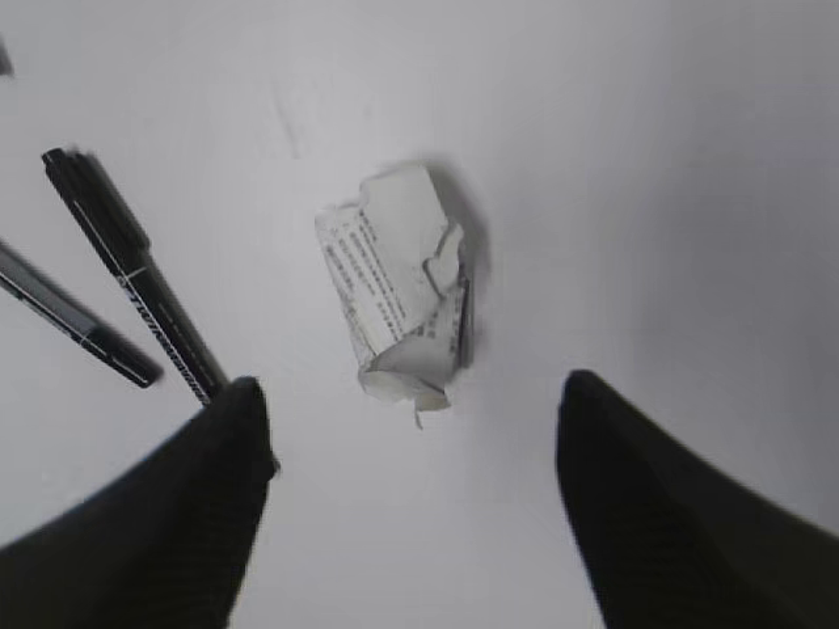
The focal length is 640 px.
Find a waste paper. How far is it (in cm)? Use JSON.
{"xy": [401, 290], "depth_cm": 22.1}
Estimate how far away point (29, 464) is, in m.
0.258
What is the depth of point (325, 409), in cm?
23.7
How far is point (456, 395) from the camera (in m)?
0.230
